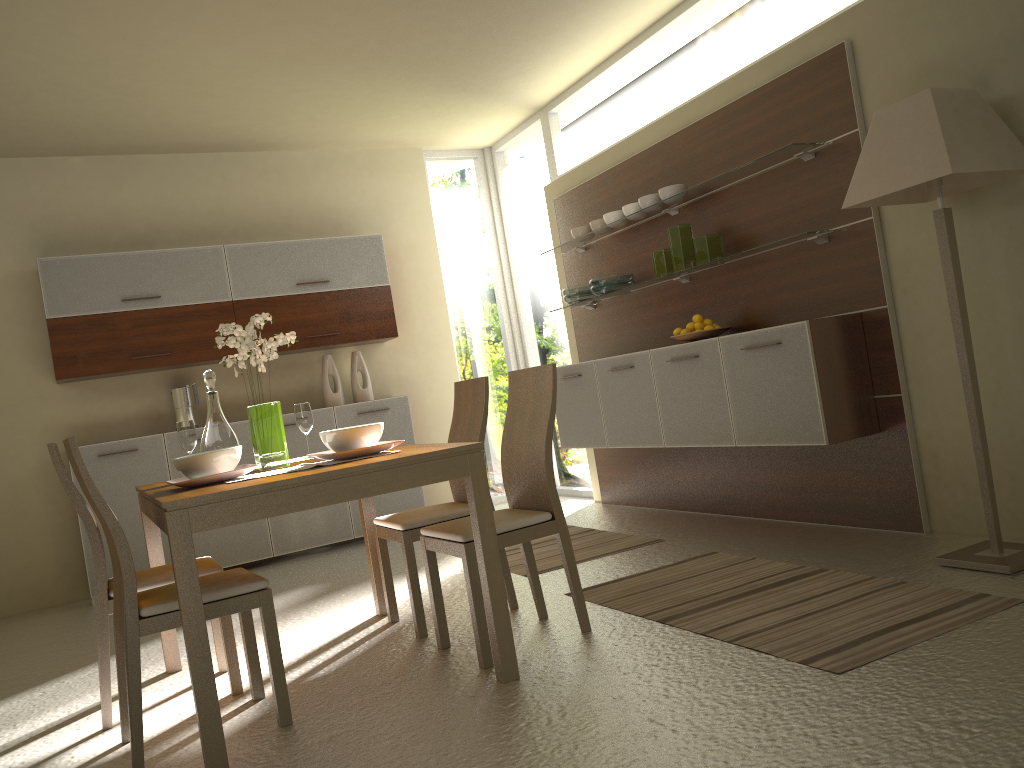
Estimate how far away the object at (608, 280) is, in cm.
566.8
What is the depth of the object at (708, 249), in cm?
481.6
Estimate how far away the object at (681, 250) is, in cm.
497.9
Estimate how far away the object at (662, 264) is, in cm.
514.5
